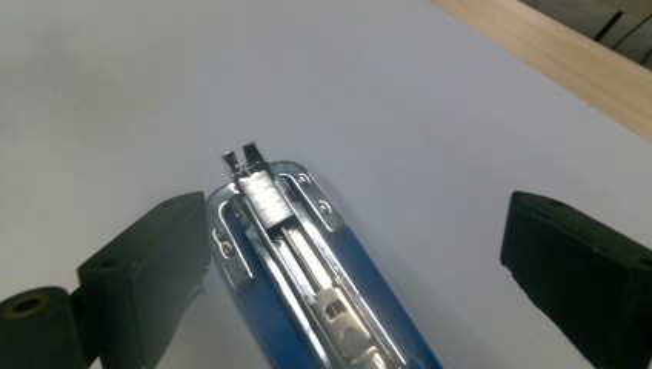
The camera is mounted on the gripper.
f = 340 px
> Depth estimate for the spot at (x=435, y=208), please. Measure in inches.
6.5 in
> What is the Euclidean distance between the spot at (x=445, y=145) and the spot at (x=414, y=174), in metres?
0.028 m
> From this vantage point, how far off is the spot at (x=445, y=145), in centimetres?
18.7 cm
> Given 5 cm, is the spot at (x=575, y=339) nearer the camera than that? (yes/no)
No
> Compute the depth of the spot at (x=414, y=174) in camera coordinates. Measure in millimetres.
177 mm
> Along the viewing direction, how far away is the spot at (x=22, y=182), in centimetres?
17.7 cm
